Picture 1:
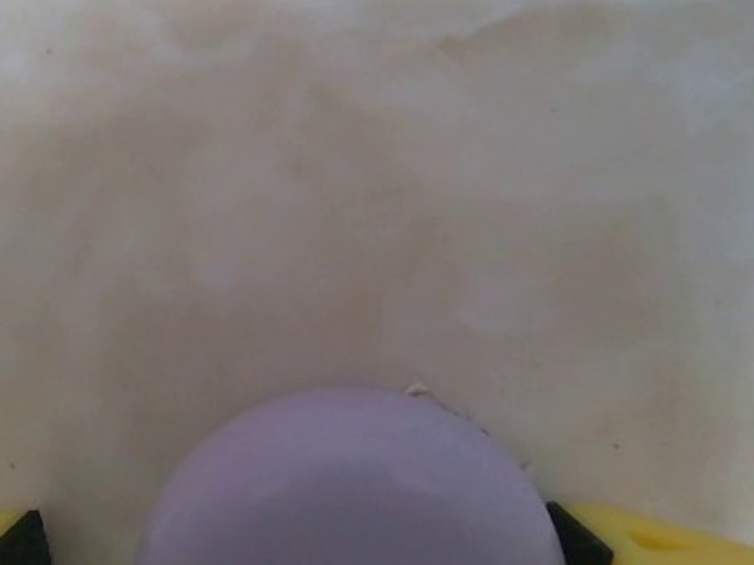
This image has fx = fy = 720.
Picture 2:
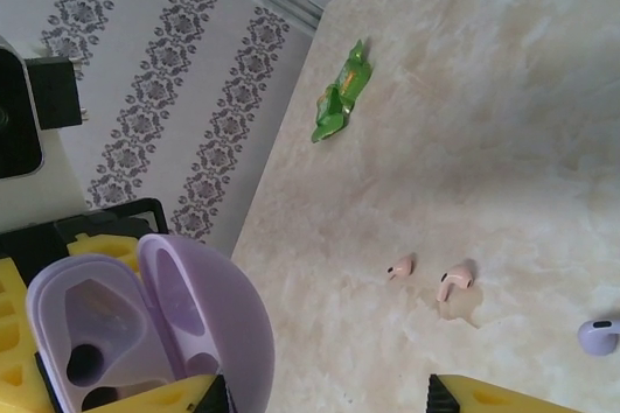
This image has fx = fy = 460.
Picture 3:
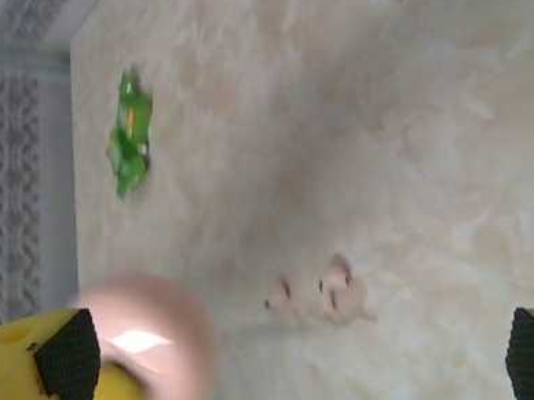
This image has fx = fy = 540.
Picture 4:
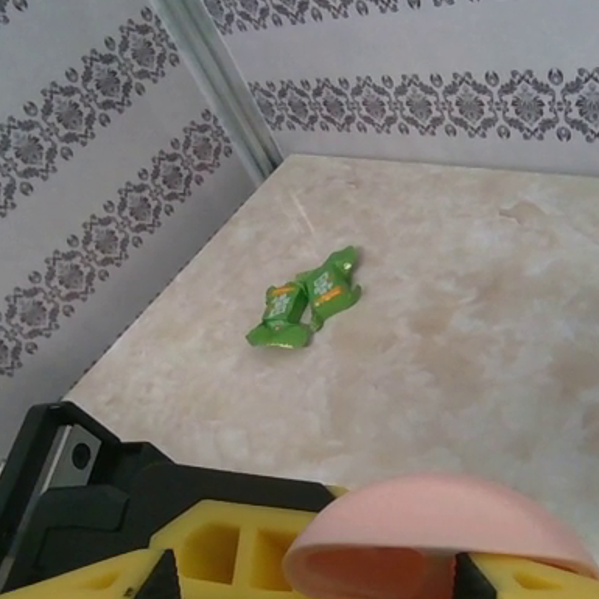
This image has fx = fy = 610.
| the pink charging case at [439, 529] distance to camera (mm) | 87 |
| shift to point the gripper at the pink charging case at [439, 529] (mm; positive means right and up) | [+17, +11] |
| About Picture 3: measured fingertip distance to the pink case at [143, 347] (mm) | 83 |
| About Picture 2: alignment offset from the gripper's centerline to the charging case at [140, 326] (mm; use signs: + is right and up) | [-39, +12] |
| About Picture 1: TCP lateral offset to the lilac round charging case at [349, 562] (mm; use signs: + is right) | +5 |
